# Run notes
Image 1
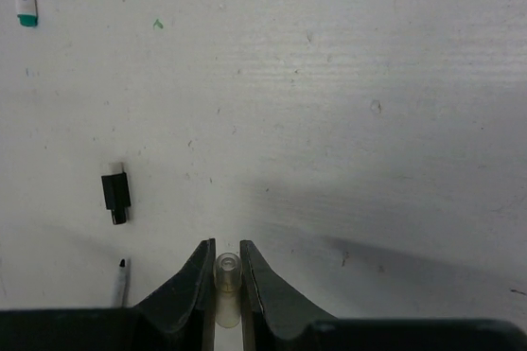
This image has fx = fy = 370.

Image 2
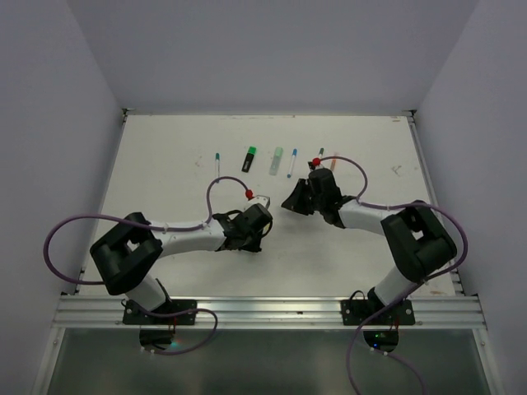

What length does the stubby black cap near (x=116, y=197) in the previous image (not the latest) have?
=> 3.2 centimeters
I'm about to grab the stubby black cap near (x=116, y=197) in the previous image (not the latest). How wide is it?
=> 1.5 centimeters
